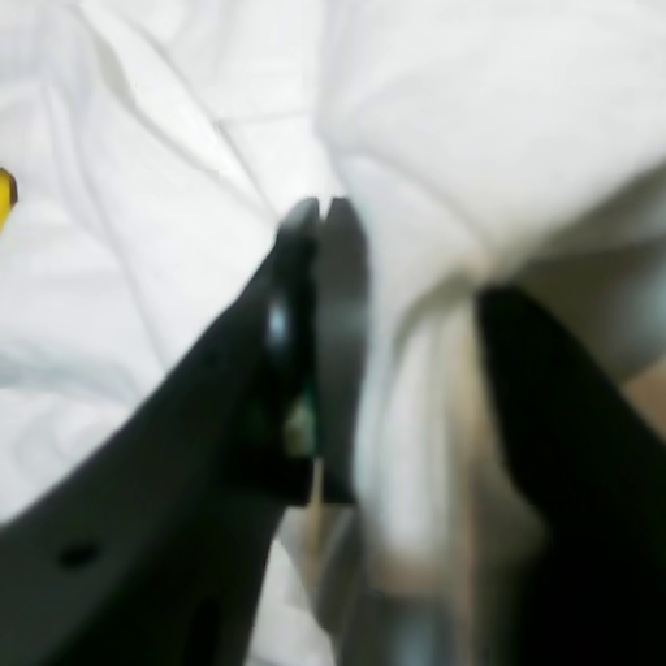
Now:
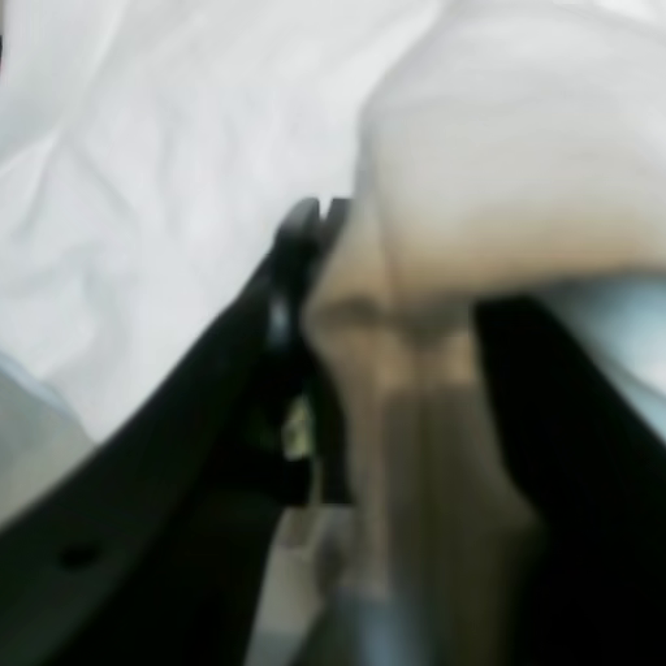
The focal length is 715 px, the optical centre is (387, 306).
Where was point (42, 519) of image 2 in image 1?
on the gripper
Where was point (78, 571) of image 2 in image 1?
on the gripper
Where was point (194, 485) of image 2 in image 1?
on the gripper
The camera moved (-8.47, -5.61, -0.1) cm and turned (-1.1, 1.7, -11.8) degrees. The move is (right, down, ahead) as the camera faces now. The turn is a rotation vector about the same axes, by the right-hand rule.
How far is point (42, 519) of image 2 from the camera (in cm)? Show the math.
In image 1: it moves with the camera, so can't triangulate
Estimated depth ~ 6.2 cm
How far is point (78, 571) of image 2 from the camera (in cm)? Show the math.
In image 1: it moves with the camera, so can't triangulate
Estimated depth ~ 5.6 cm
